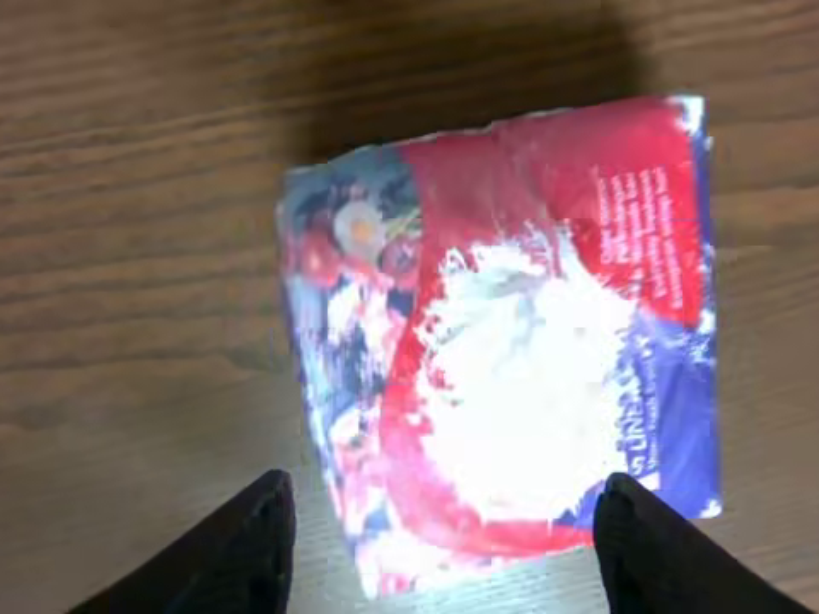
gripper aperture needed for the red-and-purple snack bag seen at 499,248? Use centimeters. About 11.2 cm
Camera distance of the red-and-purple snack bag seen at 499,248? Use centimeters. About 13.6 cm
